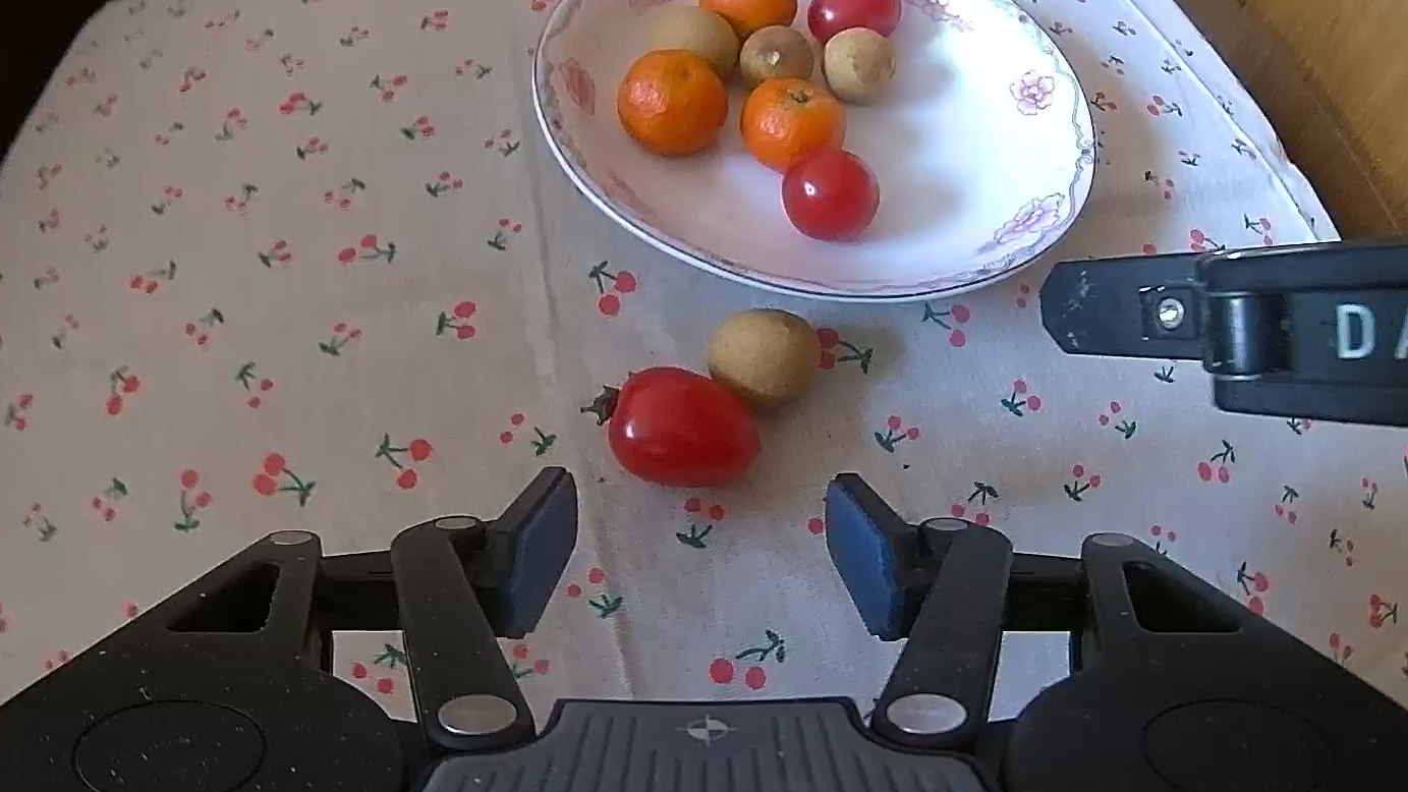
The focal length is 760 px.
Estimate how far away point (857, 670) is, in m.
0.170
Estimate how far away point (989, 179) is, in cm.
24.3
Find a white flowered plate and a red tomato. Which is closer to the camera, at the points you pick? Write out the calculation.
White flowered plate: pixel (976, 142), depth ≈ 25.4 cm
Red tomato: pixel (830, 192), depth ≈ 21.2 cm
Comparison: 21.2 < 25.4
Closer to the camera: red tomato
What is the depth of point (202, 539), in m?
0.168
